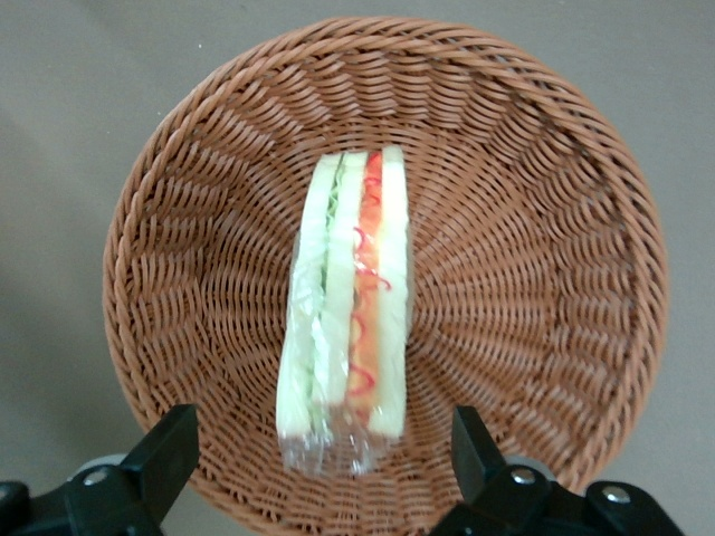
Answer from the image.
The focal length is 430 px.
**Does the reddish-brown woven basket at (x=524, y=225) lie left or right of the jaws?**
right

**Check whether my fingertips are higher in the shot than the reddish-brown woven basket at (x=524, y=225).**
no

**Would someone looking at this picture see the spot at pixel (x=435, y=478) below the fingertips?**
yes

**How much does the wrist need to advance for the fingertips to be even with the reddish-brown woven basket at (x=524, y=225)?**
10.2 centimeters

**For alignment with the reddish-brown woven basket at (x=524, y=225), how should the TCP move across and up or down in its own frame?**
10.9 centimeters right, then 6.5 centimeters up

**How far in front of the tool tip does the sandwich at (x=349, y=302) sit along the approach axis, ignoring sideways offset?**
2.1 centimeters

